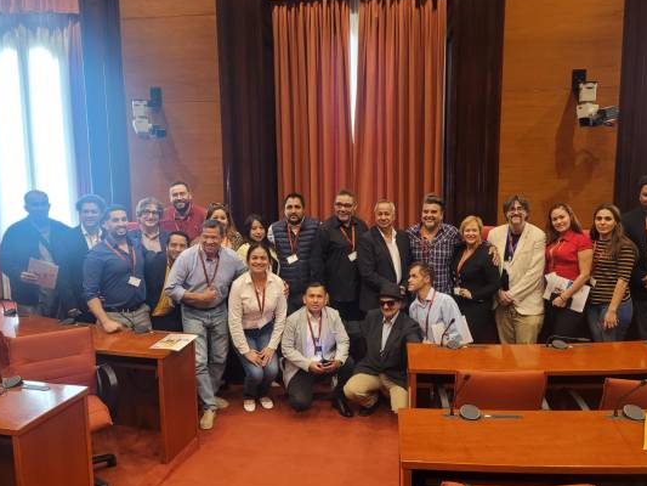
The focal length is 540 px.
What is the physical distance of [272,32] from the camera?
5.57 metres

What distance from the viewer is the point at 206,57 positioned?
226 inches

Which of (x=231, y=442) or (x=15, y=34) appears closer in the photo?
(x=231, y=442)

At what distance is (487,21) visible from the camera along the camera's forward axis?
16.8ft

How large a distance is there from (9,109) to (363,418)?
5.73m

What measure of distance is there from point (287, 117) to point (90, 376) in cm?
334

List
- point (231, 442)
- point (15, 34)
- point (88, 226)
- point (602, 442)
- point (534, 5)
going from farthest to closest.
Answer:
point (15, 34) → point (534, 5) → point (88, 226) → point (231, 442) → point (602, 442)

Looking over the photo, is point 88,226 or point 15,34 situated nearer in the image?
point 88,226

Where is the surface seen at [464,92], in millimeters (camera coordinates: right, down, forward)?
(1370, -1458, 5230)

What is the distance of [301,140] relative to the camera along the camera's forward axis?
221 inches

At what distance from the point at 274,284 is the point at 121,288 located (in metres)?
1.03

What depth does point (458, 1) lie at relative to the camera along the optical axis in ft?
16.8

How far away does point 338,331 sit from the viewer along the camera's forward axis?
3.94 meters

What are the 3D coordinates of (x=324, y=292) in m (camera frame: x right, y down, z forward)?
(0.01, 0.35, 3.85)

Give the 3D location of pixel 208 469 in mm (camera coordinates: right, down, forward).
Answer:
(-675, 1326, 3188)

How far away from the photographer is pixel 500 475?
2.03 metres

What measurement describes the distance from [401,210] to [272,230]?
176cm

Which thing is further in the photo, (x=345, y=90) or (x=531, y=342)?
(x=345, y=90)

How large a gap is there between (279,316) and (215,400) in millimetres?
758

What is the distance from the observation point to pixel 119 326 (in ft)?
11.7

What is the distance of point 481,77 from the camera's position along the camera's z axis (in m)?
5.20

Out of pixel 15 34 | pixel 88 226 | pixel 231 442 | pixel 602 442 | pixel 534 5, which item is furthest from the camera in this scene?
pixel 15 34

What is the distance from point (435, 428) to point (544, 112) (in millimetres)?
4062
